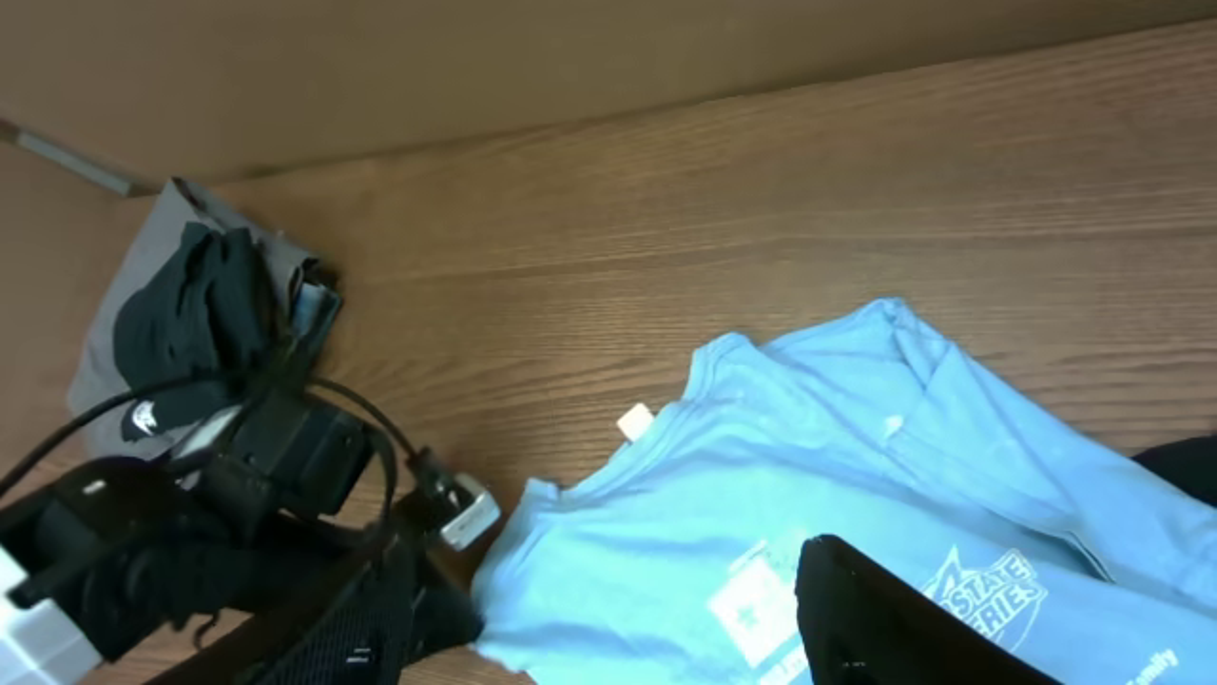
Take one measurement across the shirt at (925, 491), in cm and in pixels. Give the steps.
True span ≈ 43.6 cm
Opposite edges: (525, 491), (1181, 491)
Apparent span = 1181 - 525 = 656 px
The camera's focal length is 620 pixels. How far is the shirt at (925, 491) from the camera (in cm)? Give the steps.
Depth = focal length * true span / apparent span = 620 * 43.6 / 656 = 41.2 cm
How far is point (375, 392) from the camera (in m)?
0.607
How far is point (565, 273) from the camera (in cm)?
57.4
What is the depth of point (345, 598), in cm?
7.2
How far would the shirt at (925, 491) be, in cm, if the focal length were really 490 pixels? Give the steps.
Depth = focal length * true span / apparent span = 490 * 43.6 / 656 = 32.6 cm
